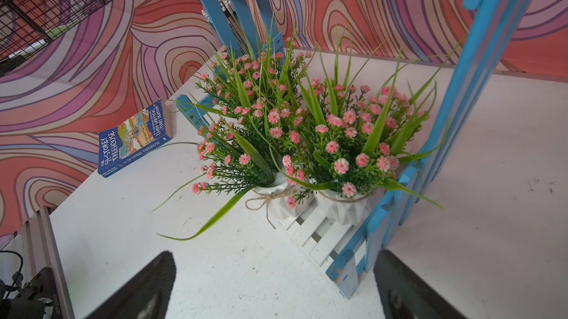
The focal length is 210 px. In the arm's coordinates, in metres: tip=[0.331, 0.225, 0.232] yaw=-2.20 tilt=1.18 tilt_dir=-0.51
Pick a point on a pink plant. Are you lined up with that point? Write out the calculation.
Pink plant: at (342, 165)
Going straight down, the gripper lands at: (327, 307)
Offset right in the picture ≈ 0.039 m
Offset up in the picture ≈ 0.070 m
Picture right, in the arm's axes = (cos(yaw), sin(yaw)) = (cos(-2.20), sin(-2.20)) = (-0.589, -0.808)
Picture up, in the arm's axes = (-sin(yaw), cos(yaw)) = (0.808, -0.589)
Move = offset right × picture right + offset up × picture up = 0.039 × (-0.589, -0.808) + 0.070 × (0.808, -0.589) = (0.034, -0.073) m
Target = tip + move = (0.331, 0.225) + (0.034, -0.073) = (0.365, 0.152) m
Length of the move = √(0.034² + (-0.073)²) = 0.081 m
Lined up (within 0.02 m)? 0.081 ≥ 0.02, so no
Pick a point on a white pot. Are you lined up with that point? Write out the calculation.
White pot: at (350, 213)
Going straight down, the gripper lands at: (327, 307)
Offset right in the picture ≈ 0.045 m
Offset up in the picture ≈ 0.078 m
Picture right, in the arm's axes = (cos(yaw), sin(yaw)) = (cos(-2.20), sin(-2.20)) = (-0.589, -0.808)
Picture up, in the arm's axes = (-sin(yaw), cos(yaw)) = (0.808, -0.589)
Move = offset right × picture right + offset up × picture up = 0.045 × (-0.589, -0.808) + 0.078 × (0.808, -0.589) = (0.037, -0.082) m
Target = tip + move = (0.331, 0.225) + (0.037, -0.082) = (0.368, 0.143) m
Length of the move = √(0.037² + (-0.082)²) = 0.090 m
Lined up (within 0.02 m)? 0.090 ≥ 0.02, so no
